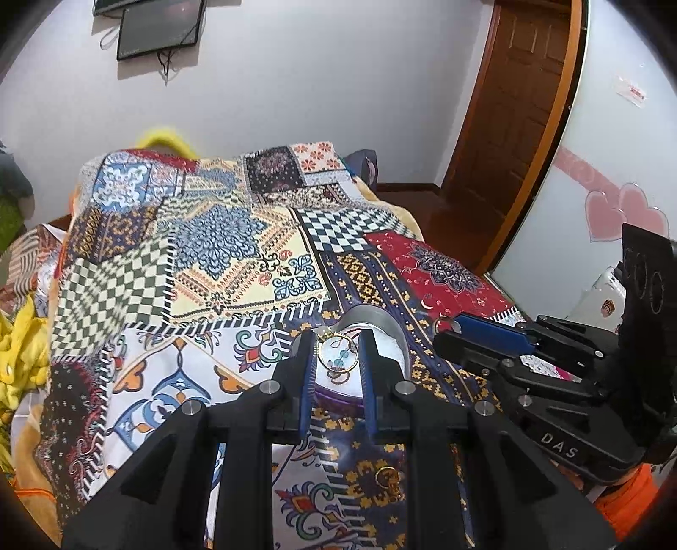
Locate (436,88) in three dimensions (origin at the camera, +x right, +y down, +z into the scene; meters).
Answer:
(0.692, -1.324, 1.425)

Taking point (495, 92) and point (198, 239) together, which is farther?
point (495, 92)

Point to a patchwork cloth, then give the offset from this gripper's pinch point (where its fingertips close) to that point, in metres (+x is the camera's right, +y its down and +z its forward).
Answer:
(211, 263), offset (-0.143, -0.045, 0.137)

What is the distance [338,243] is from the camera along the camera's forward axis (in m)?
0.347

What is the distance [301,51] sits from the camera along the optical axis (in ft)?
3.141

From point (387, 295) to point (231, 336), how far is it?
0.173 meters

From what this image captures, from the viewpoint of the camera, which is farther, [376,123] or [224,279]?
[376,123]

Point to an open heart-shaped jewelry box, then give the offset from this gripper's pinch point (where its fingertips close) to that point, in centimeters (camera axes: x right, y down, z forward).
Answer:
(383, 322), offset (4.0, 1.1, 10.0)

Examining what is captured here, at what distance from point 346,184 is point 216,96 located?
92.6cm

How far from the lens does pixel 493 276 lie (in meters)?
1.184

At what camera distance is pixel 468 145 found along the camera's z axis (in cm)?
167.9

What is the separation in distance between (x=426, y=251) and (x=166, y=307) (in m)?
0.354

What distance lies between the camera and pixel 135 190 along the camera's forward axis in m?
0.395

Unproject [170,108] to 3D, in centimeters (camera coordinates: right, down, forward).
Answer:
(-81.5, -79.0, 86.3)

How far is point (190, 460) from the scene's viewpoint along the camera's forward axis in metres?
0.045

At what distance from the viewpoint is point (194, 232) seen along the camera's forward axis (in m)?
0.287

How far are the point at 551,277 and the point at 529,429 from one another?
1161 mm

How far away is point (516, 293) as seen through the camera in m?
1.060

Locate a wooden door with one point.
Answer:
[520,106]

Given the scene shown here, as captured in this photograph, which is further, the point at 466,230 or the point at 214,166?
the point at 466,230
